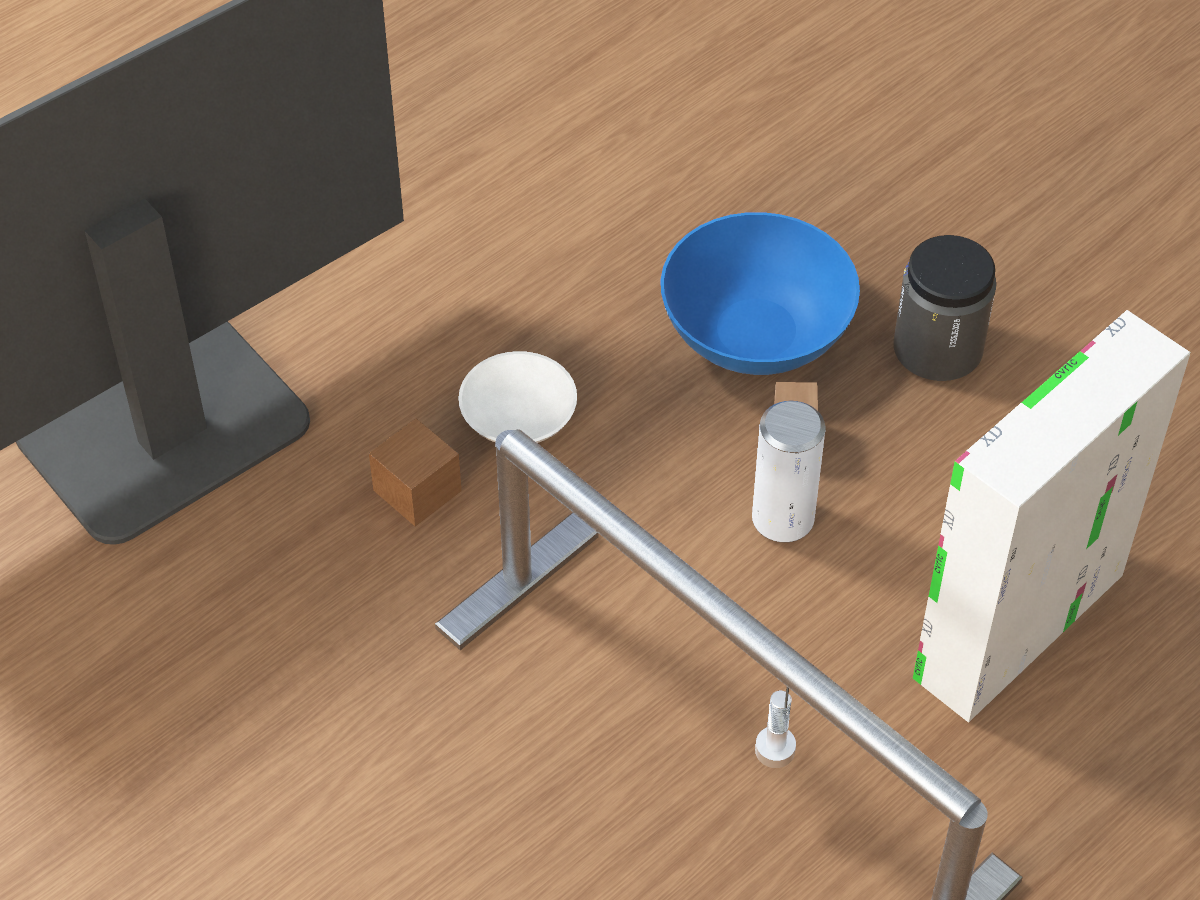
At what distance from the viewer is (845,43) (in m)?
2.397

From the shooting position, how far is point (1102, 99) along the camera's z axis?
7.705 feet

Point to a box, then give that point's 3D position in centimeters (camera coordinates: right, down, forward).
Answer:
(1046, 513), at (32.5, 4.6, 174.2)

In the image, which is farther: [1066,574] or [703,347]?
[703,347]

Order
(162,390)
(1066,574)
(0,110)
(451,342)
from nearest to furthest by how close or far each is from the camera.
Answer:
(1066,574) < (162,390) < (451,342) < (0,110)

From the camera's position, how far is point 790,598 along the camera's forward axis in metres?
1.993

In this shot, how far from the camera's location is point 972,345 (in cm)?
209.7

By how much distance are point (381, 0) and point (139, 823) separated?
2.226 ft

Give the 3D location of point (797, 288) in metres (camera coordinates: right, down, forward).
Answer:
(0.180, -0.147, 2.183)

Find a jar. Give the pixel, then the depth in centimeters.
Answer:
(945, 308), 205.5 centimeters

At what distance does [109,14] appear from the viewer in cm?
242.3

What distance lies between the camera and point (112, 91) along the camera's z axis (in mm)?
1790

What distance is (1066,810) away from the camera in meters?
1.872

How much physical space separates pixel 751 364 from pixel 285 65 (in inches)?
18.80

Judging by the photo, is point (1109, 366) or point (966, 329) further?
point (966, 329)

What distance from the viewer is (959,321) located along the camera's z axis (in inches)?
81.18

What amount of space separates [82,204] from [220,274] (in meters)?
0.186

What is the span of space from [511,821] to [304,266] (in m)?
0.529

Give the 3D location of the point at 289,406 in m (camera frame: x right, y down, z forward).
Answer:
(-0.273, -0.038, 2.104)
